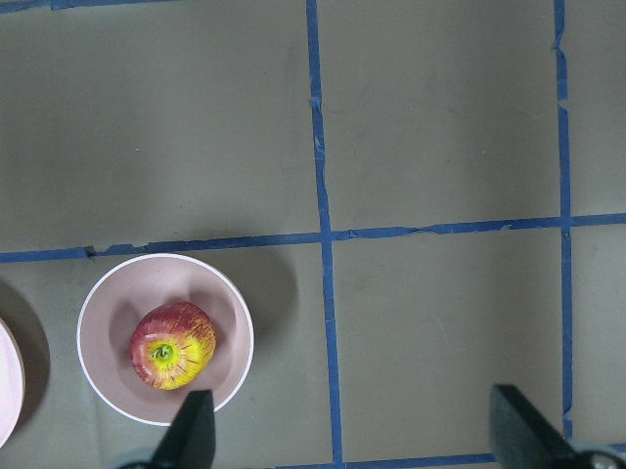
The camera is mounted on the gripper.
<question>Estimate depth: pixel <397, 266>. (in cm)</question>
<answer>about 44.7 cm</answer>
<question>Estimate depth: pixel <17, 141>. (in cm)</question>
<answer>about 43.4 cm</answer>
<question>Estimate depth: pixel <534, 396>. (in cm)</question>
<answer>about 45.9 cm</answer>
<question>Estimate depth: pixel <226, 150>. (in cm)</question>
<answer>about 43.7 cm</answer>
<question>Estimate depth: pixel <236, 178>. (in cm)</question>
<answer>about 44.0 cm</answer>
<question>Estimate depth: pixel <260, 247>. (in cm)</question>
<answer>about 44.6 cm</answer>
